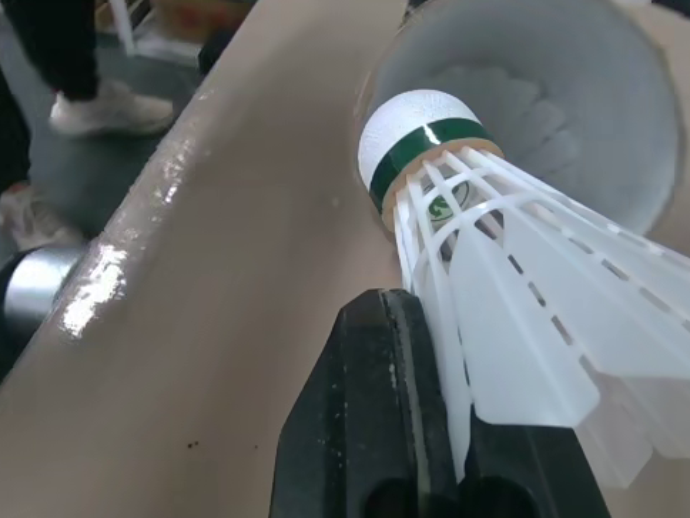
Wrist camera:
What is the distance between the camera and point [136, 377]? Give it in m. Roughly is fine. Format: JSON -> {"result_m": 0.19}
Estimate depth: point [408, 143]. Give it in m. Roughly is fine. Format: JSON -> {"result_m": 0.11}
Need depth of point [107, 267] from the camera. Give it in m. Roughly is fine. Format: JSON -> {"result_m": 0.22}
